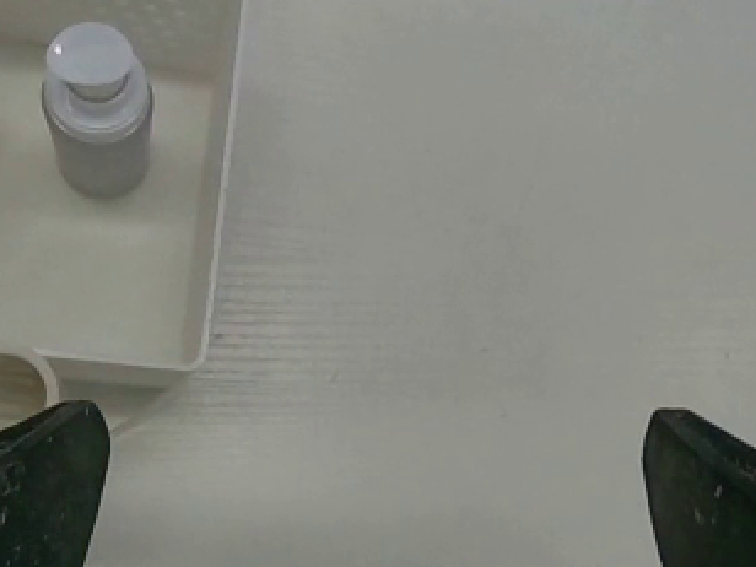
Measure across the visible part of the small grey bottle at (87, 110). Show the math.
Real span ≈ 2.8 cm
Endpoints: (45, 110), (150, 110)
Span in pixels = 150 - 45 = 105 px
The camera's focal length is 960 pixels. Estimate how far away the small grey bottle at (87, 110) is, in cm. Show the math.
Distance from the camera = focal length · real span / span in pixels = 960 · 2.8 / 105 = 25.6 cm
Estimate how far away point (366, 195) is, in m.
0.368
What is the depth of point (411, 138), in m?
0.376
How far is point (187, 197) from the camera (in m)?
0.345
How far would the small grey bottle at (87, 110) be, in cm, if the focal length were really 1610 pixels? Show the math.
Distance from the camera = focal length · real span / span in pixels = 1610 · 2.8 / 105 = 42.9 cm
